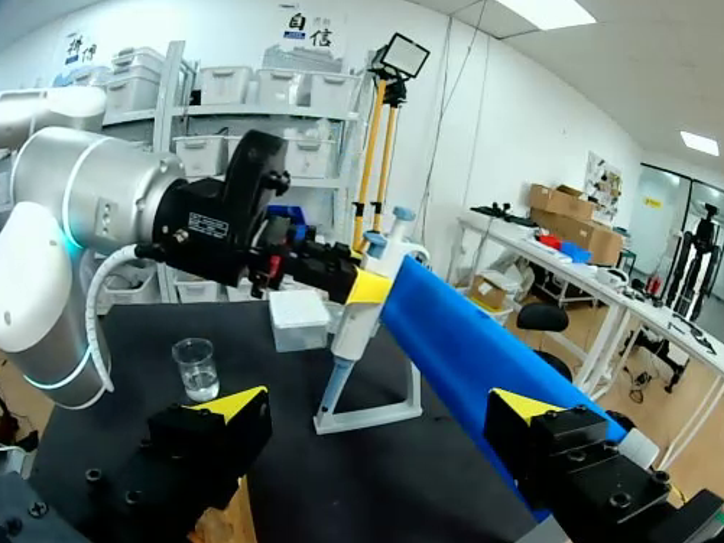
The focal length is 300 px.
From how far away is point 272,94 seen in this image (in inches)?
58.83

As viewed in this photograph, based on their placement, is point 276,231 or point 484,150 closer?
point 276,231

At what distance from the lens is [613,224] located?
141.47 inches

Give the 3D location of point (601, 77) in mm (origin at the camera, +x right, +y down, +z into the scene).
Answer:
(2448, -2106, 1939)

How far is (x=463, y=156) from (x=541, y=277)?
151.4 centimetres

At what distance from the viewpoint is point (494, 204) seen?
7.498 ft

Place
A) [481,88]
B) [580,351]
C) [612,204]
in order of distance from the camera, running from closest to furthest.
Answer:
[580,351] → [481,88] → [612,204]

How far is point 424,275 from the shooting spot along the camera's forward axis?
0.857ft

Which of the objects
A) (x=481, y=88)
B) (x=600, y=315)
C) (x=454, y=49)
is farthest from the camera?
(x=600, y=315)

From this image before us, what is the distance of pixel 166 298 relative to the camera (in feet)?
5.610

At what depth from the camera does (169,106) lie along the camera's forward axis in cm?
128.9

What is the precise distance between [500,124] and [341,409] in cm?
301.0

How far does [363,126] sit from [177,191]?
1687 mm

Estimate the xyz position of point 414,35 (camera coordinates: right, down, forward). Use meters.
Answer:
(0.396, -1.999, 1.973)

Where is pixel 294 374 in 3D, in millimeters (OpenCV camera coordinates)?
(-119, 177, 497)

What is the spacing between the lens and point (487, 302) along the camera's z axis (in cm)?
206.7

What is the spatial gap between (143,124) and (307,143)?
1274 mm

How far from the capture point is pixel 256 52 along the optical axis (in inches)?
67.53

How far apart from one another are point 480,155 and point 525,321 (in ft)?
6.285

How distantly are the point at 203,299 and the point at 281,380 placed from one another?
1575 millimetres

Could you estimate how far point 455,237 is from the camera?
2807mm

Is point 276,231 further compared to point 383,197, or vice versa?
point 383,197
